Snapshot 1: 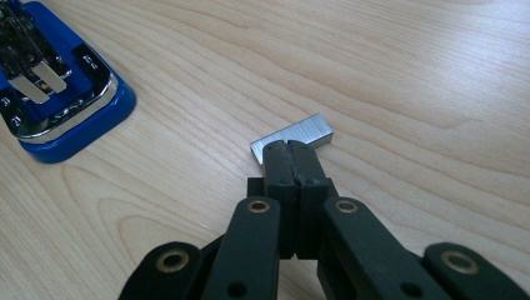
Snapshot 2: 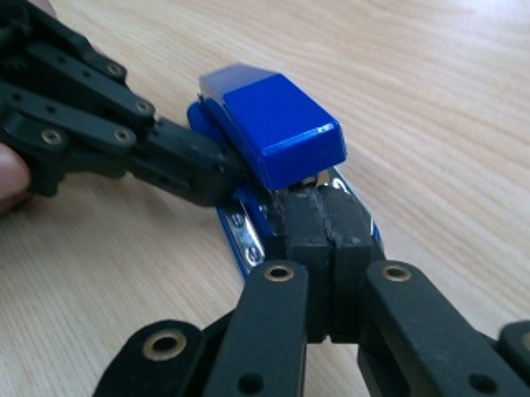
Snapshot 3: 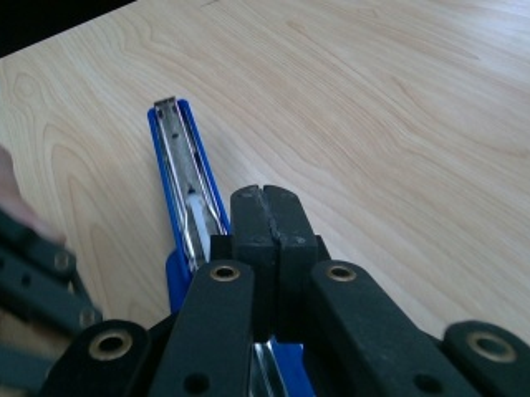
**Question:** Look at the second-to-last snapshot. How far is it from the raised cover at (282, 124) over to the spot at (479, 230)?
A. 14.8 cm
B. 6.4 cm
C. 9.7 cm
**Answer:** C

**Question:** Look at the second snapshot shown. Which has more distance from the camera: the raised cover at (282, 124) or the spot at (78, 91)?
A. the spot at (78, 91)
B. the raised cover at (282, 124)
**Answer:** A

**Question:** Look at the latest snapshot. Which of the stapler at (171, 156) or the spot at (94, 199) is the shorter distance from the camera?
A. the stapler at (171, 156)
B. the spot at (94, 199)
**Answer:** A

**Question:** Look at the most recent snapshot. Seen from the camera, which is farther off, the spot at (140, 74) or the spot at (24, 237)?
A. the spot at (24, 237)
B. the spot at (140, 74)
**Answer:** B

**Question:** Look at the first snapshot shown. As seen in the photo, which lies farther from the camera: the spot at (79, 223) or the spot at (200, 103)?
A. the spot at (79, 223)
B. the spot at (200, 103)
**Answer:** B

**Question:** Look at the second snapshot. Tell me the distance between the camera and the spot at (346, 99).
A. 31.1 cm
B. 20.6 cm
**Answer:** B

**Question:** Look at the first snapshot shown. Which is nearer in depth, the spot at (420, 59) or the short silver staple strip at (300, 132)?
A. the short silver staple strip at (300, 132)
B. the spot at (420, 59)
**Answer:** A

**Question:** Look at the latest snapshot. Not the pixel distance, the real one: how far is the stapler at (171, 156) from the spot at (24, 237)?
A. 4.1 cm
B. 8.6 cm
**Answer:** B

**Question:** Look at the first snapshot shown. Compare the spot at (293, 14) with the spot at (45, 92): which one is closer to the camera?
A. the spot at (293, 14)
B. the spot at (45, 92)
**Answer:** B

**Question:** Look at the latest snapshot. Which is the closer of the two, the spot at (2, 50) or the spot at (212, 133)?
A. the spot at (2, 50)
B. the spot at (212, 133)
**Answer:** B

